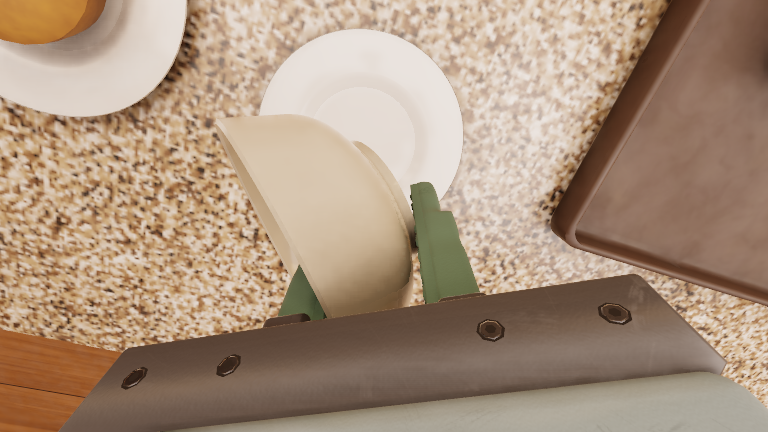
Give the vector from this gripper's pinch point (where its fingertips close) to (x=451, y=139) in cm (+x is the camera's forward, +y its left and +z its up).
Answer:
(13.1, -6.0, 6.4)

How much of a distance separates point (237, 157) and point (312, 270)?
9.1 centimetres

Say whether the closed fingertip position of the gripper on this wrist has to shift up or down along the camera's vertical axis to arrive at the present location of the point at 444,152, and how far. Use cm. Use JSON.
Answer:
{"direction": "up", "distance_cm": 5.3}

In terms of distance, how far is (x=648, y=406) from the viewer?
41 mm

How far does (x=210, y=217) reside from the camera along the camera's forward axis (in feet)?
1.028

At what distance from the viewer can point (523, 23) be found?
10.36 inches

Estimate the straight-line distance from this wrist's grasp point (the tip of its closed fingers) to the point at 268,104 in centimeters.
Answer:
17.3

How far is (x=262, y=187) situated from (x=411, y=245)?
0.209 feet

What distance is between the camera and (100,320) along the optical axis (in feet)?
1.155

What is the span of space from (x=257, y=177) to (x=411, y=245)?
0.065 metres

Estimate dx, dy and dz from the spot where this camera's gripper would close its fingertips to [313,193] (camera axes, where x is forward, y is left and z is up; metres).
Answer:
(-0.066, 0.019, 0.002)

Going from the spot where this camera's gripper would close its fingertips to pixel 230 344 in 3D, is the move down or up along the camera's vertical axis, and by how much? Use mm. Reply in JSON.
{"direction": "down", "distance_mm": 31}

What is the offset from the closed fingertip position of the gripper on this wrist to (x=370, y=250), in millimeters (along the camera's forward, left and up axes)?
(-61, 4, -14)

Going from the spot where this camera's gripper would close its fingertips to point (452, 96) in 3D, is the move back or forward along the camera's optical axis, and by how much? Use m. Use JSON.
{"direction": "forward", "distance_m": 0.118}

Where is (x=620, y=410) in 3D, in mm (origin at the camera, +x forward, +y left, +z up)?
(42, -31, -25)

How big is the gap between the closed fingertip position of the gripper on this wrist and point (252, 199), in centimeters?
7.0

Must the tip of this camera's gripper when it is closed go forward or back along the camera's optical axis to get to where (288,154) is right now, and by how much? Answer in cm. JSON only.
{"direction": "back", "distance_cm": 6.2}

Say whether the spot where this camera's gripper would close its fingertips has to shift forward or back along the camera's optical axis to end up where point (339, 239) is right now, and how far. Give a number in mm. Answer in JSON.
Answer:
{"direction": "back", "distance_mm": 66}

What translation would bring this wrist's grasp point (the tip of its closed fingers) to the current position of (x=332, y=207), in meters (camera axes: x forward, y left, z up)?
(-0.065, 0.014, -0.001)

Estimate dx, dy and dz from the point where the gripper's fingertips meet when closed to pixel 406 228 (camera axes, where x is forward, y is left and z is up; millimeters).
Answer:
(-34, -8, -8)
